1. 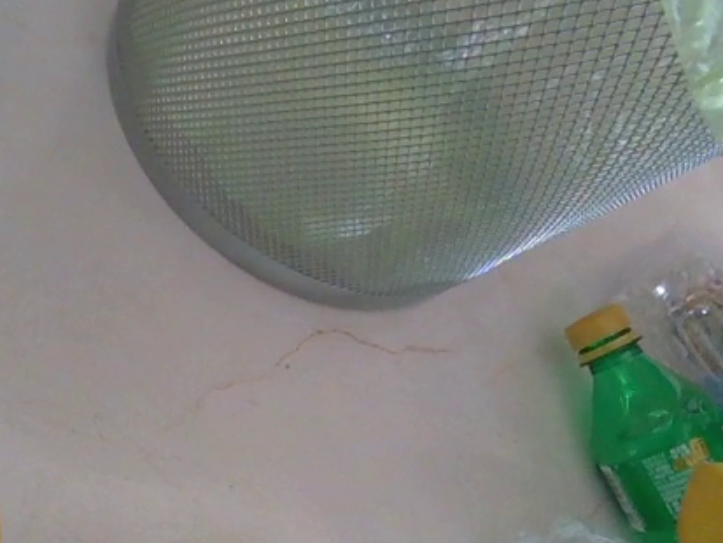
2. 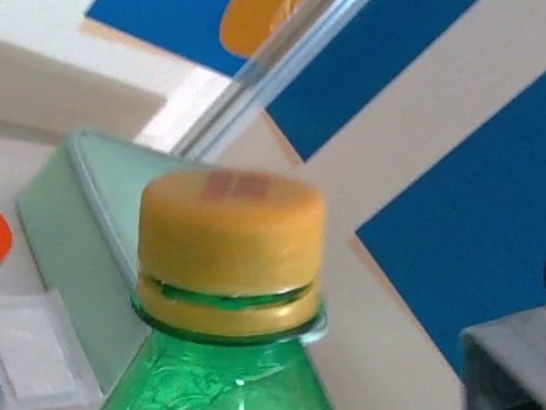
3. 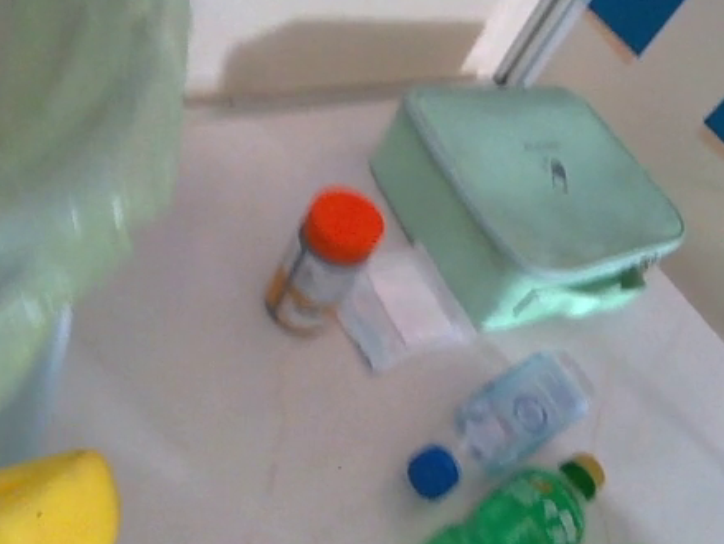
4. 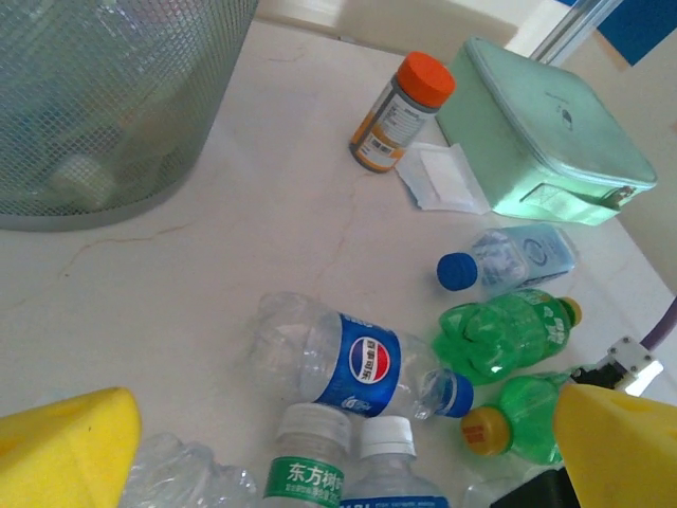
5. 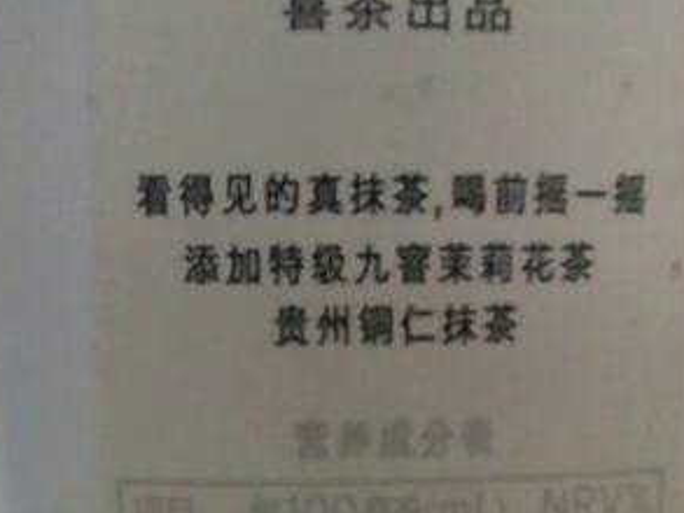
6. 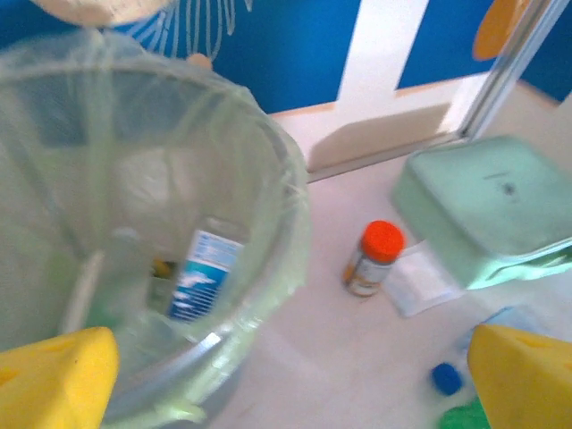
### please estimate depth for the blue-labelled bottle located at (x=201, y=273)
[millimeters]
290 millimetres

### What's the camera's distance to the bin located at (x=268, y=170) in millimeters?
239 millimetres

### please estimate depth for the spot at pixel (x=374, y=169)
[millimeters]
669 millimetres

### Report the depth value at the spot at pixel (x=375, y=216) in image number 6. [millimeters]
590 millimetres

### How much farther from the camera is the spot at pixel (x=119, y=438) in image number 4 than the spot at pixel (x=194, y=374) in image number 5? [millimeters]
30 millimetres

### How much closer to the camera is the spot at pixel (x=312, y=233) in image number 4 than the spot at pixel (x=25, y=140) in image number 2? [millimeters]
296 millimetres

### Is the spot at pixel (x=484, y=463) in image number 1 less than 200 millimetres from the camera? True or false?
false

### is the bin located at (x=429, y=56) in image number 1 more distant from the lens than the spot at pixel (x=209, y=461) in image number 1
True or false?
false

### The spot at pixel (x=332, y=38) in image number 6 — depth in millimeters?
485 millimetres

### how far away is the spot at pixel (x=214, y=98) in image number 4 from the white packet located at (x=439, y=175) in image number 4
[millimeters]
292 millimetres

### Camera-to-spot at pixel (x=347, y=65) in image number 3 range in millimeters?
693 millimetres

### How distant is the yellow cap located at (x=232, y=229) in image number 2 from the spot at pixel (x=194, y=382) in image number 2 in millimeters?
25 millimetres

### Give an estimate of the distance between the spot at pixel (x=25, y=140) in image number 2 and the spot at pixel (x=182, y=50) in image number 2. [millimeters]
200 millimetres

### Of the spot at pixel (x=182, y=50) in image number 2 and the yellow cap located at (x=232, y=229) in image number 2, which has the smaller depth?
the yellow cap located at (x=232, y=229) in image number 2

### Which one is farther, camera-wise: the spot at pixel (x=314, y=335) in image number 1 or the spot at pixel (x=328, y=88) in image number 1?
the spot at pixel (x=314, y=335) in image number 1

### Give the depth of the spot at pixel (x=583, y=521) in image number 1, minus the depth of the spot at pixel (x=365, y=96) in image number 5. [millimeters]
266 millimetres

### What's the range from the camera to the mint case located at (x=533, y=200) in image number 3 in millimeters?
551 millimetres

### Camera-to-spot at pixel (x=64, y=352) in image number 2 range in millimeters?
453 millimetres

